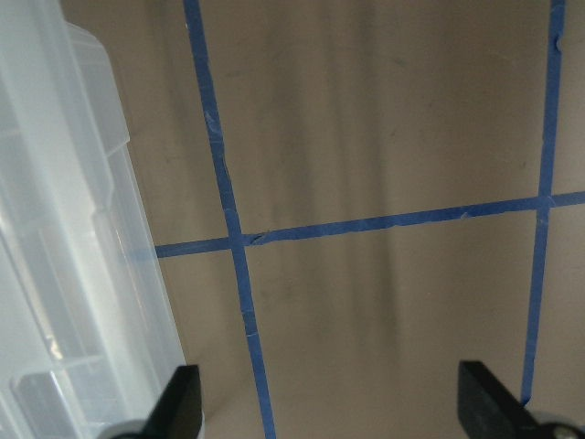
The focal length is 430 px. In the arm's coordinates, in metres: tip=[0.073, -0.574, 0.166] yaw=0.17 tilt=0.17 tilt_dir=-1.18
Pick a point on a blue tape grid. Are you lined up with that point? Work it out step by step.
Blue tape grid: at (237, 247)
Where the gripper would land: (301, 233)
Gap right in the picture ≈ -0.049 m
Gap up in the picture ≈ -0.010 m
Picture right, in the arm's axes = (cos(yaw), sin(yaw)) = (cos(0.17), sin(0.17)) = (0.986, 0.169)
Picture up, in the arm's axes = (-sin(yaw), cos(yaw)) = (-0.169, 0.986)
Move = gap right · picture right + gap up · picture up = -0.049 · (0.986, 0.169) + (-0.010) · (-0.169, 0.986) = (-0.047, -0.018) m
Target = tip + move = (0.073, -0.574) + (-0.047, -0.018) = (0.026, -0.592) m
Length of the move = √((-0.047)² + (-0.018)²) = 0.050 m
Lined up (within 0.02 m)? 0.050 ≥ 0.02, so no
